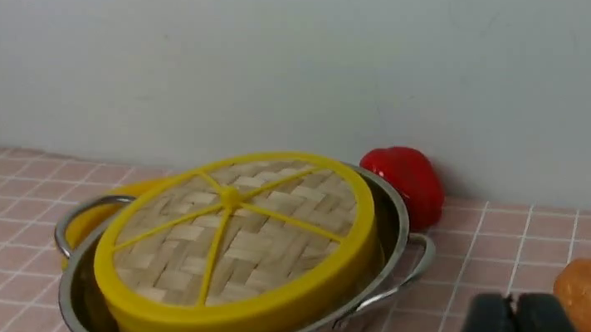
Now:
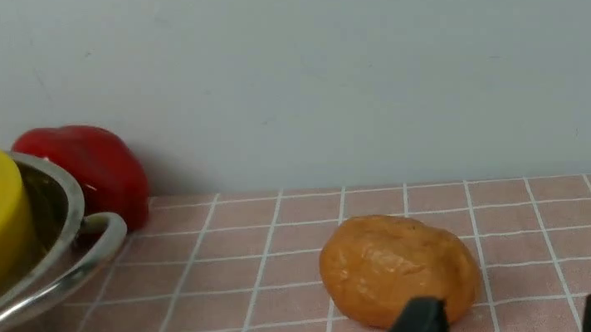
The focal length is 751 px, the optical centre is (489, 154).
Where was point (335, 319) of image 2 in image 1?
hidden
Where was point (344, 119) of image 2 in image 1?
[585, 159]
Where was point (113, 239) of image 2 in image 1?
[429, 258]
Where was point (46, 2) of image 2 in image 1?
[388, 60]
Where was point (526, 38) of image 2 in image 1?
out of view
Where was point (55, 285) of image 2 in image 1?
[396, 288]
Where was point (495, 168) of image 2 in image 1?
out of view
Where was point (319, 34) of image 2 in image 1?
[573, 97]
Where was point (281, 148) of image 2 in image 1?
[536, 174]
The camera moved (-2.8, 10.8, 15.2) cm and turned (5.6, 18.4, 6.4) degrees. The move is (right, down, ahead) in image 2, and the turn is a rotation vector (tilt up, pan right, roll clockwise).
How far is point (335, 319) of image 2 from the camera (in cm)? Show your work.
Same point in image 1: hidden, so can't triangulate
Depth by eye ≈ 43.7 cm
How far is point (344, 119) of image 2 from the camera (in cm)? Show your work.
Same point in image 1: (585, 159)
Lens distortion: small
Without the rotation = (585, 159) rotated by (-5.6, -18.4, -6.4) degrees = (346, 236)
Parallax in y = 236 - 119 = 117 px
Pixels from centre = 236 - 154 = 82 px
Depth = (focal length × move down - pixels from centre × move ahead) / parallax = (751 × 10.8 - 82 × 15.2) / 117 = (8110.8 - 1246.4) / 117 = 6864.4 / 117 = 58.7 cm
